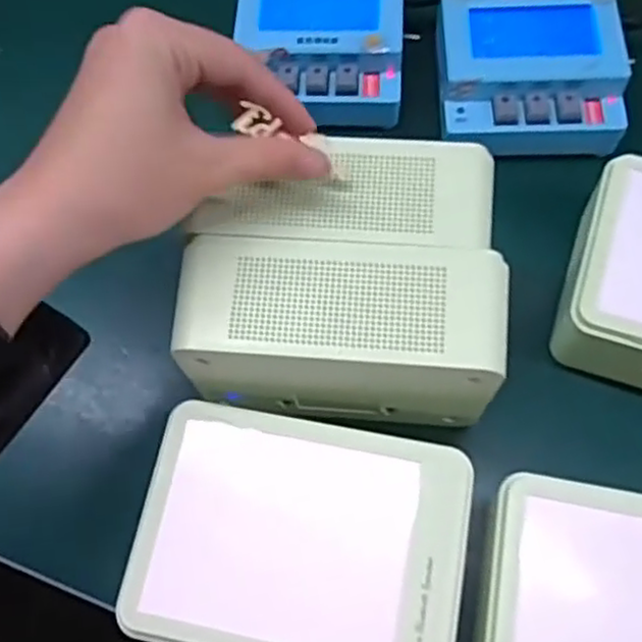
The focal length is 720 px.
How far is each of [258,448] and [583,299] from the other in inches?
6.67

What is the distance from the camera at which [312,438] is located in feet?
1.100

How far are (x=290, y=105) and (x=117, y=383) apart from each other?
0.629 ft

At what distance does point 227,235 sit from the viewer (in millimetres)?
313

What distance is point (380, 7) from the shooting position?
17.11 inches

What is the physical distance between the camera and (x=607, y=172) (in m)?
0.374

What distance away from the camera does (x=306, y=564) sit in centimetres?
31.4

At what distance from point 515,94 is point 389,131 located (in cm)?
7.8

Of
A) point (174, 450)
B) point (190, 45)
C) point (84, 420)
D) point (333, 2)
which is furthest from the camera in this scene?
point (333, 2)

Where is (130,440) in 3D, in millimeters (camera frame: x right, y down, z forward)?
(-105, 66, 396)

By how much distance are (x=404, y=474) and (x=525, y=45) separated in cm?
26.1

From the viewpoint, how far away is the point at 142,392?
0.400 m

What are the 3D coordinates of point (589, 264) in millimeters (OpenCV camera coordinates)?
(132, -28, 359)

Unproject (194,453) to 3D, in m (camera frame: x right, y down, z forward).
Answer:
(-0.058, 0.061, 0.328)

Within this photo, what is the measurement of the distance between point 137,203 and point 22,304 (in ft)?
0.182

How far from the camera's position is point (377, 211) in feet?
1.030

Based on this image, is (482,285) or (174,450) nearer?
(482,285)

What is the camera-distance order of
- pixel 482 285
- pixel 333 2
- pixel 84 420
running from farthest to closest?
pixel 333 2
pixel 84 420
pixel 482 285

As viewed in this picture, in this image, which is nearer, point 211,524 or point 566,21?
point 211,524

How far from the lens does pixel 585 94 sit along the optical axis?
414mm

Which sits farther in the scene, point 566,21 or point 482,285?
point 566,21

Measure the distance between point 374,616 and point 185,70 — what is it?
0.749ft

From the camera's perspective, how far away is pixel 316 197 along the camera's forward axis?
0.317 metres
